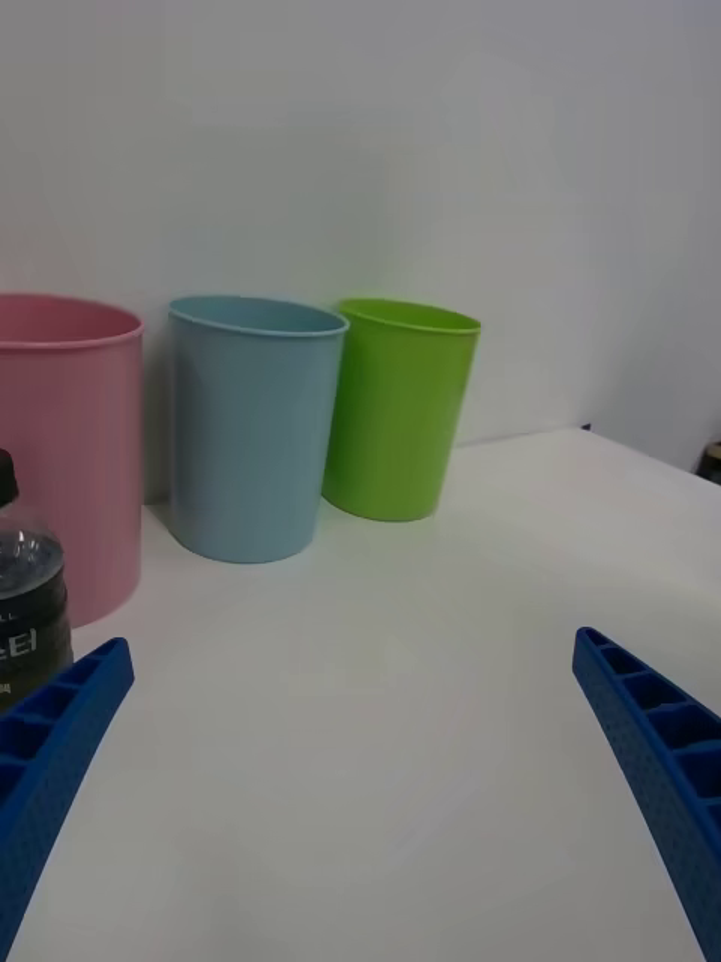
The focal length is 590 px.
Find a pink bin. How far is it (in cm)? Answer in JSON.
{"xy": [71, 393], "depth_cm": 37.6}
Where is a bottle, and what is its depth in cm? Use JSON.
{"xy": [33, 595], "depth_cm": 30.8}
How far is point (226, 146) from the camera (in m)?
0.53
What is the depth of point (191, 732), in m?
0.38
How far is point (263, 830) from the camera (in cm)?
32.2
